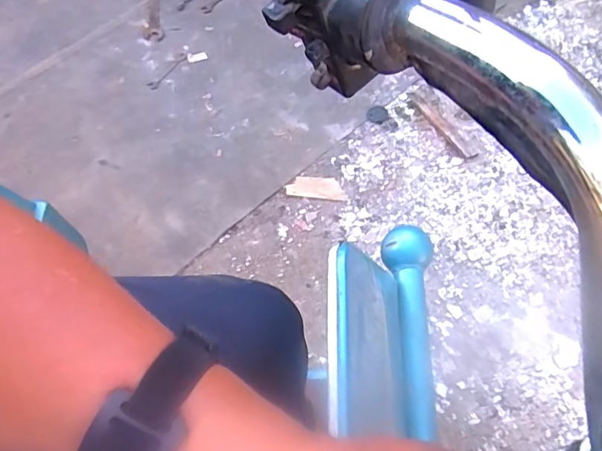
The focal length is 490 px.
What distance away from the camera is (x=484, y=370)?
1004 mm

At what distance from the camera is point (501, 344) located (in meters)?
1.03

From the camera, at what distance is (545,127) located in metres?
0.14

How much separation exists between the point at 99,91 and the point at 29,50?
1.002ft

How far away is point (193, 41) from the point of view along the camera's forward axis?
1452 millimetres

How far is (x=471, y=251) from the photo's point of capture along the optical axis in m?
1.16

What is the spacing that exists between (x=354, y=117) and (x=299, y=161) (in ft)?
0.65

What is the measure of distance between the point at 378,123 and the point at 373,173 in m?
0.15

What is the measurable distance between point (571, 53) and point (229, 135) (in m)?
0.99

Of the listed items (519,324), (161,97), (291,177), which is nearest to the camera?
(519,324)

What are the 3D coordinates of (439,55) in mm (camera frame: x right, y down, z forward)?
(47, -58, 164)

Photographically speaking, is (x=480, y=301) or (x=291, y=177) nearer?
(x=480, y=301)

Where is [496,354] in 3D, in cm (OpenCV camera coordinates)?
(40.9, 27.0, 101.5)

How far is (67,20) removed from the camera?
60.23 inches

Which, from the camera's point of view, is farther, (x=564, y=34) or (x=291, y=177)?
(x=564, y=34)

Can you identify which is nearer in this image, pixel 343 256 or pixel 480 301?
pixel 343 256

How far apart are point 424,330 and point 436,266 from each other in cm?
64.6

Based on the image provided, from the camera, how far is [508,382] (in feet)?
3.31

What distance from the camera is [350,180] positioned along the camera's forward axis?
1.25 meters

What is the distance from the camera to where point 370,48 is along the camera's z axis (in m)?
0.18

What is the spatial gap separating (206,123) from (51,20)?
2.189 ft

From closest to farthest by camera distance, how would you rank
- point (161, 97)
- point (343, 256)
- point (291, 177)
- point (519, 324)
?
point (343, 256) < point (519, 324) < point (291, 177) < point (161, 97)

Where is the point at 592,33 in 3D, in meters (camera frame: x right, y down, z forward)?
(0.843, -0.557, 1.404)
